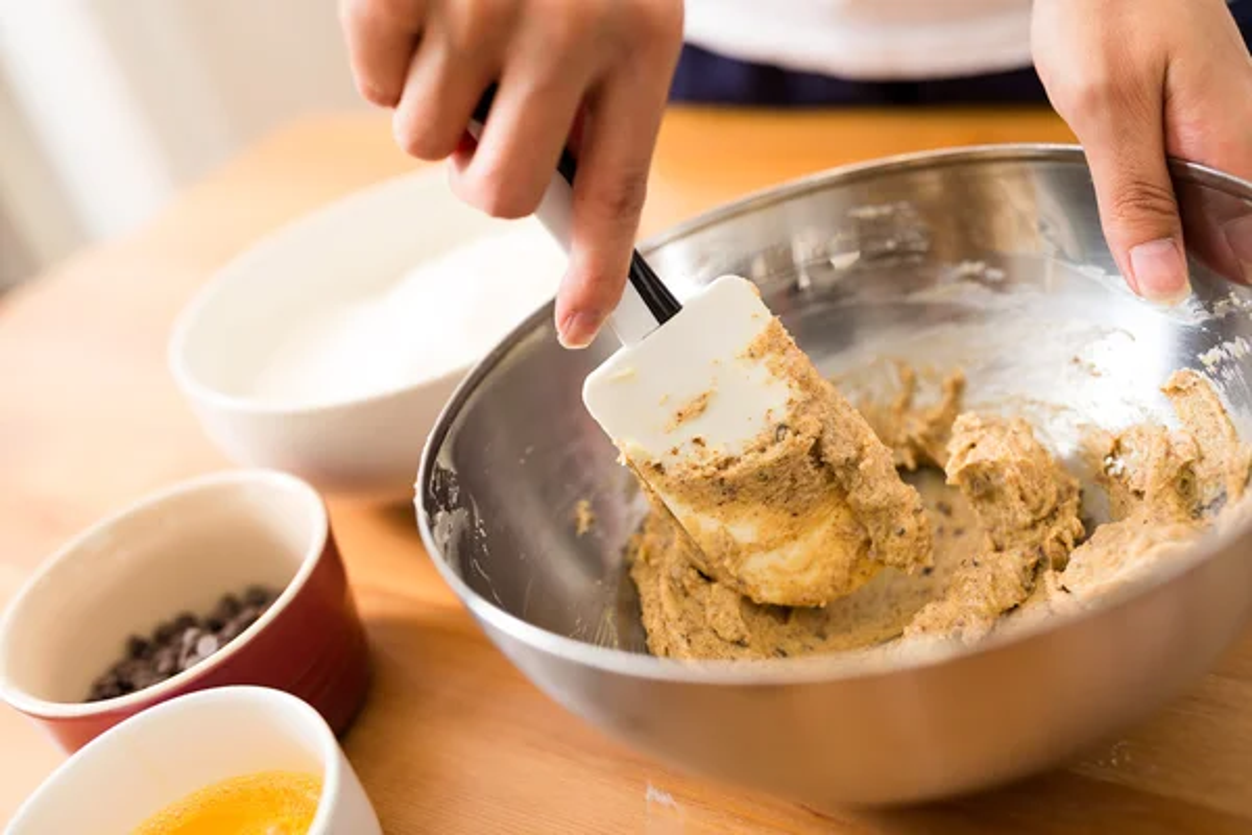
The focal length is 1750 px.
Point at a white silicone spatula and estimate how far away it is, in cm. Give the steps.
Position in the image: (720, 418)
Edge pixels: (487, 97), (821, 602)
Apparent size = √((821 - 487)² + (602 - 97)²) = 605 px
Real size ≈ 17.0 cm
Depth = focal length · real size / apparent size = 1750 · 17.0 / 605 = 49.2 cm
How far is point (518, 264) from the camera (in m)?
0.624
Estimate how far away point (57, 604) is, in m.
0.525
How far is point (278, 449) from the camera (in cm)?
56.2
